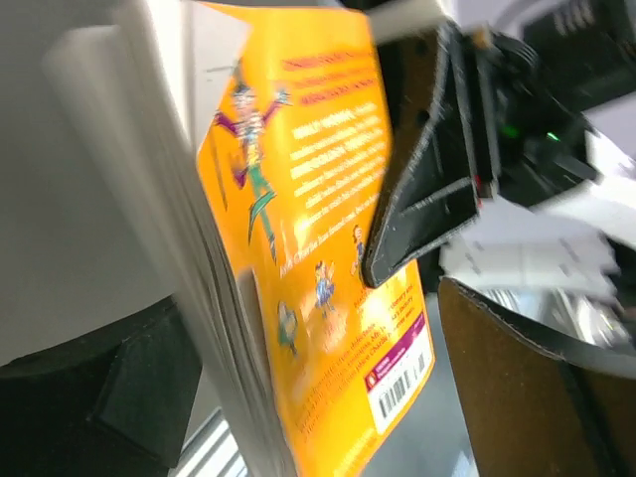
Distance of the point at (x=89, y=238) from the lens (millimeters)? Leave out the unit.
385

Distance of the point at (x=305, y=62) from the lens (millimeters)? Leave out the unit.
131

Distance of the point at (x=498, y=53) from the lens (millimeters)? Leave out the unit.
214

Distance of the point at (x=111, y=337) from the lens (millimeters)? Leave out the unit.
90

Distance of the point at (x=144, y=348) from the lens (millimeters)? Leave out the unit.
94

